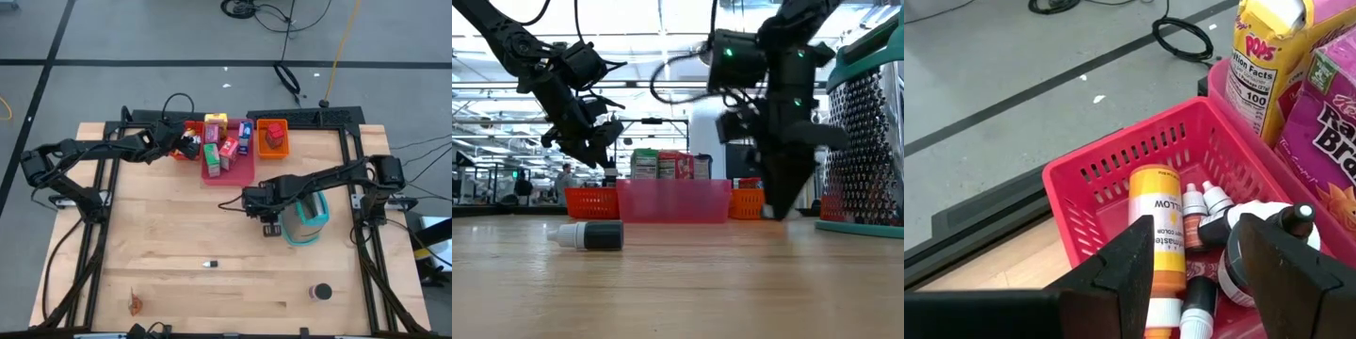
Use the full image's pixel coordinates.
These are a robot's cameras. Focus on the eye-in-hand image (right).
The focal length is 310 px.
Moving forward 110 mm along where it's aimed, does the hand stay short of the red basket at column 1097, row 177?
No
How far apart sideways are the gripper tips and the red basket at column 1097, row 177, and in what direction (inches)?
2.2 to the left
